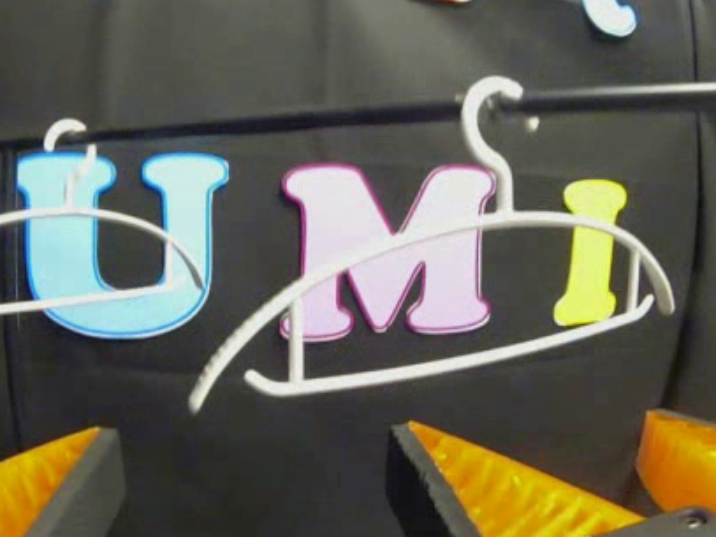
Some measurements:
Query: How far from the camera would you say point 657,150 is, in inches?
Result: Around 41.7 inches.
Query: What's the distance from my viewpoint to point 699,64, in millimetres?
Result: Around 1080 millimetres.
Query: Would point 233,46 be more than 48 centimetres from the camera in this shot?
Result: Yes.
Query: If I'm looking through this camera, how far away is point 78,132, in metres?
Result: Around 0.450 metres.
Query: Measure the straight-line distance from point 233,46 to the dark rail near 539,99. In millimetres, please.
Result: Around 627 millimetres.
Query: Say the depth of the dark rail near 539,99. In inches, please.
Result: Around 12.7 inches.
